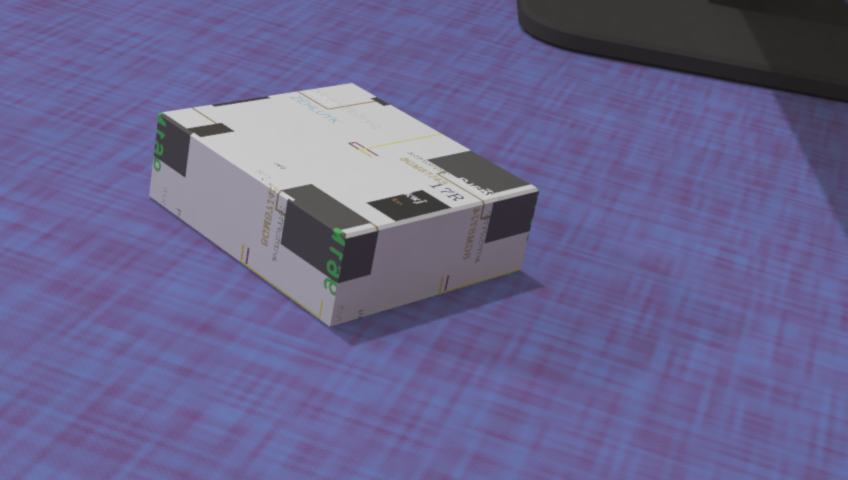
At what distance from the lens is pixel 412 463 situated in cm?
34.2

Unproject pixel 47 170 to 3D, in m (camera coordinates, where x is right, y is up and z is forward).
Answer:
(-0.110, 0.020, 0.442)

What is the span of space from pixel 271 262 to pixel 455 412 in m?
0.070

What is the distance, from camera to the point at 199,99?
512 mm

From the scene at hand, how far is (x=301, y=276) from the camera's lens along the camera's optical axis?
15.49 inches

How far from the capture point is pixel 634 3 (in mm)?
681

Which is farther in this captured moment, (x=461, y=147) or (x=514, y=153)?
(x=514, y=153)

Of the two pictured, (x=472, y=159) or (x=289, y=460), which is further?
(x=472, y=159)

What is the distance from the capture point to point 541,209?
482 millimetres

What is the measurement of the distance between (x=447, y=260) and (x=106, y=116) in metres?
0.139

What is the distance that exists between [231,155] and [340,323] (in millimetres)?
57

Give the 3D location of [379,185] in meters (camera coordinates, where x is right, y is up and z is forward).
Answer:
(-0.012, 0.015, 0.408)

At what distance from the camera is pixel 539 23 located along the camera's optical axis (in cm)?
63.5

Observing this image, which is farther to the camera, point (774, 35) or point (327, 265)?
point (774, 35)

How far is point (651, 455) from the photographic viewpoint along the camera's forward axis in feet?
1.192

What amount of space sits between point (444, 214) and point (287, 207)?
42 millimetres

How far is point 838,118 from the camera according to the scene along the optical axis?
0.619m
